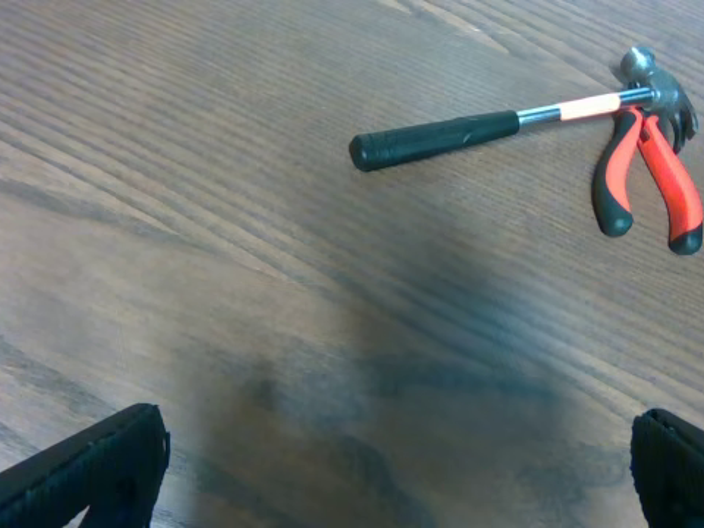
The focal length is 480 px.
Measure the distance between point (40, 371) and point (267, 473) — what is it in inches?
3.36

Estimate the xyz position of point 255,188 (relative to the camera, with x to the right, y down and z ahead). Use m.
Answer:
(-0.041, -0.033, 0.212)

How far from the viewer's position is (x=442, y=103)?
24.2cm

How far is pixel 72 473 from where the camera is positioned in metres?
0.074

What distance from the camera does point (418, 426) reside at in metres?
0.172

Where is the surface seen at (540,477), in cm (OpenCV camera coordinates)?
(6.9, 7.8, 16.6)

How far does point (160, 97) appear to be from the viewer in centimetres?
23.0

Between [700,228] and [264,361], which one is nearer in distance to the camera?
[264,361]

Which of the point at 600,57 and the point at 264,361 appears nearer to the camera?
the point at 264,361

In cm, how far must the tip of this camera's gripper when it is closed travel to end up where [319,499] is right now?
8.1

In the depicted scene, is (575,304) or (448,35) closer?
(575,304)

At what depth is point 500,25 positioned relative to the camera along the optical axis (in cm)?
27.4

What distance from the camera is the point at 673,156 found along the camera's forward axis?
0.741 feet

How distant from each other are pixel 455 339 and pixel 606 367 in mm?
64

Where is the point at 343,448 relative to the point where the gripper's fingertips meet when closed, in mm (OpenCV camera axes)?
(-12, 30, 73)

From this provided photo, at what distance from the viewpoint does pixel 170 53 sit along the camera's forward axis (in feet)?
0.794

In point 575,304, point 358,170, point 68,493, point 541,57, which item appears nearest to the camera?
point 68,493

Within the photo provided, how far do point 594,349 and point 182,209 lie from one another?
0.181m

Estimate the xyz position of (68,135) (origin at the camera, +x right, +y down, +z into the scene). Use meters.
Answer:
(-0.121, -0.055, 0.217)

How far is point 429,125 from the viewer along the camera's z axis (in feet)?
0.725

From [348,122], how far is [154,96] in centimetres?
9.0

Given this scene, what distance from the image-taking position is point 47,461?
73mm

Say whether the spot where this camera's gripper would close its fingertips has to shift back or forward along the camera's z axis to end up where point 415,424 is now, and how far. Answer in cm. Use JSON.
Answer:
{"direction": "forward", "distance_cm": 7.7}

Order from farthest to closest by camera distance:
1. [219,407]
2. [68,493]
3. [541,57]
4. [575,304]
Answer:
[541,57]
[575,304]
[219,407]
[68,493]

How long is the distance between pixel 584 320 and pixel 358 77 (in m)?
0.162

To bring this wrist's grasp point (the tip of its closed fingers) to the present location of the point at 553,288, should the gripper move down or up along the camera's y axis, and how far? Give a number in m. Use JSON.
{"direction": "up", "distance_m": 0.023}

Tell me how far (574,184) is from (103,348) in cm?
21.5
